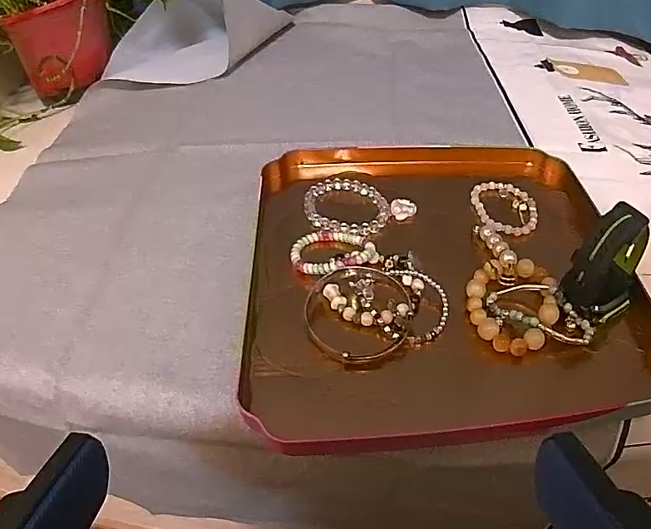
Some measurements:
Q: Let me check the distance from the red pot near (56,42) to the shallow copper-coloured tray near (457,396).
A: 59.3 cm
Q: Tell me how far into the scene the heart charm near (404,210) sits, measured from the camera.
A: 37.5 cm
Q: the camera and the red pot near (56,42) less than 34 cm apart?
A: No
